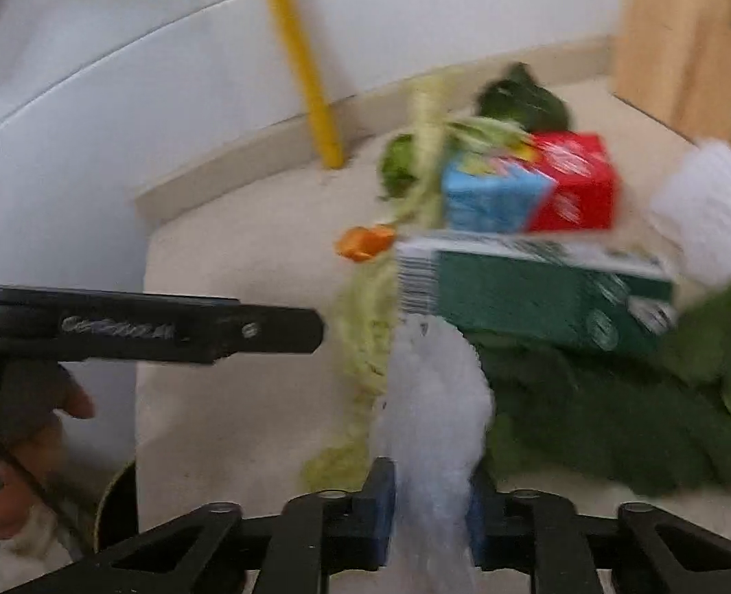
Let me know the depth of pixel (521, 465).
1: 10 cm
2: 20 cm
3: 14 cm
2
is the camera less than 50 cm away from the green carton located at (535, 294)
1: No
2: Yes
2
How much farther than pixel (666, 336) is pixel (292, 299) from the camera?
1: 14 cm
2: 7 cm
1
How far does pixel (611, 33) lie from the point of view of this shot?
1: 22 cm
2: 31 cm
3: 46 cm
4: 66 cm
3
From where this photo was taken, how far away is pixel (467, 138)?
1: 32 cm
2: 22 cm
1
